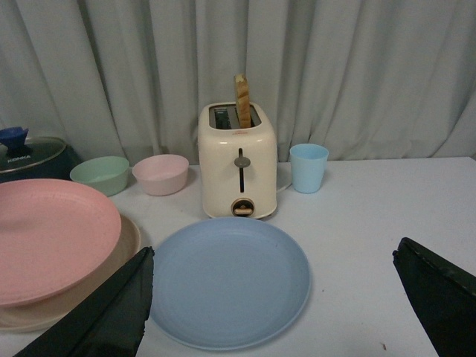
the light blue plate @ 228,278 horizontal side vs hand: left
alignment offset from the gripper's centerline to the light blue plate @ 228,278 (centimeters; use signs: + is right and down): -2.2, 26.1
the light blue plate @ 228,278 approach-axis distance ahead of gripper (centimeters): 22.1
